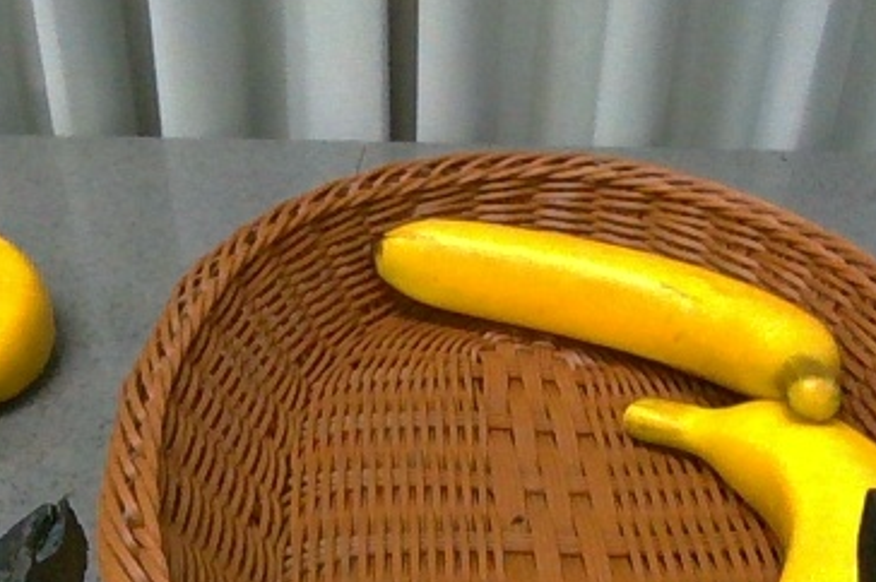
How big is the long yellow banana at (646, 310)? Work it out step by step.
Actual size ≈ 17.8 cm
Edge pixels: (387, 232), (839, 368)
Size in the image = √((839 − 387)² + (368 − 232)²) = 472 px
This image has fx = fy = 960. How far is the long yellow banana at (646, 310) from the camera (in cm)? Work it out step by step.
Depth = focal length × actual size / size in the image = 960 × 17.8 / 472 = 36.2 cm
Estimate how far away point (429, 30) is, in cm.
60.8
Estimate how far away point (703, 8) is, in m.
0.612
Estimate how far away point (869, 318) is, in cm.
33.0
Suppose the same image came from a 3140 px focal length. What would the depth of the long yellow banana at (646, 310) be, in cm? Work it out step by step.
Depth = focal length × actual size / size in the image = 3140 × 17.8 / 472 = 118.4 cm
